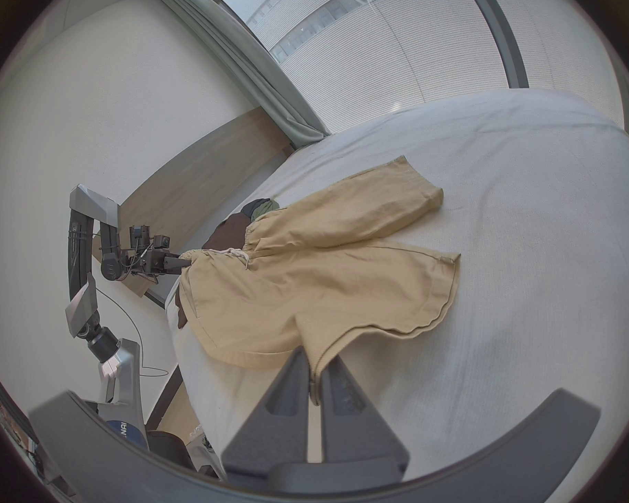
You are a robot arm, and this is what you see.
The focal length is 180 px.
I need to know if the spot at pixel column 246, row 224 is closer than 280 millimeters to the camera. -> Nope
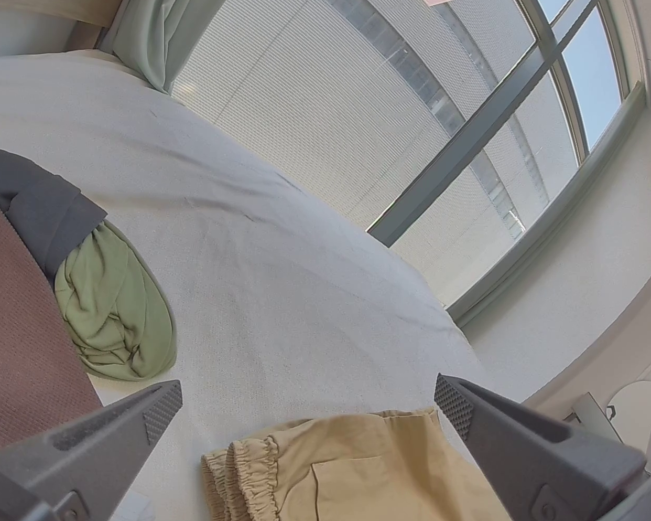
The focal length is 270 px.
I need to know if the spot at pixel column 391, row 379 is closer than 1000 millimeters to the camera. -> Yep
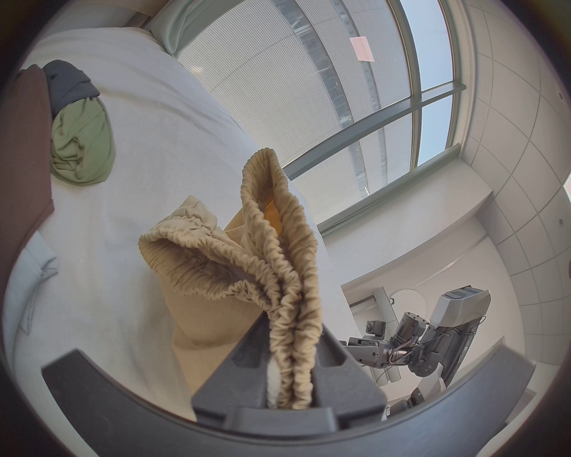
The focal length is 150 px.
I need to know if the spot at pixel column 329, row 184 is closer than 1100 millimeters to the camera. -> Nope
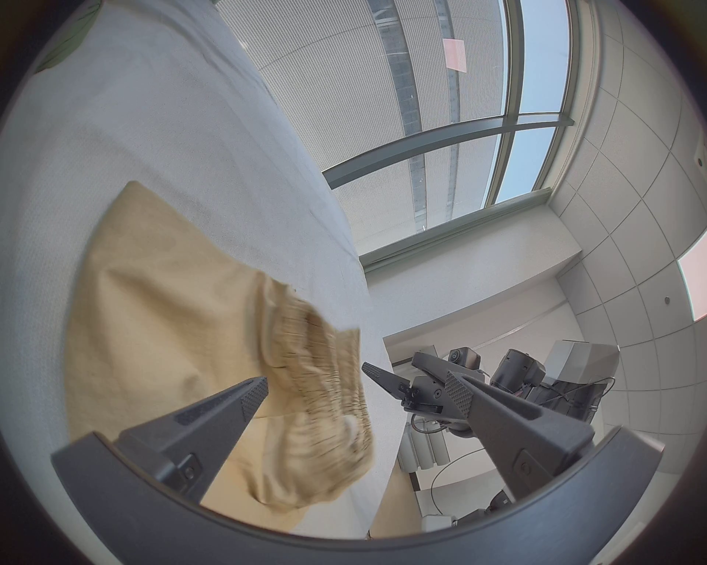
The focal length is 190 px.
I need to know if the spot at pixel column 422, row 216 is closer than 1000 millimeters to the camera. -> Nope
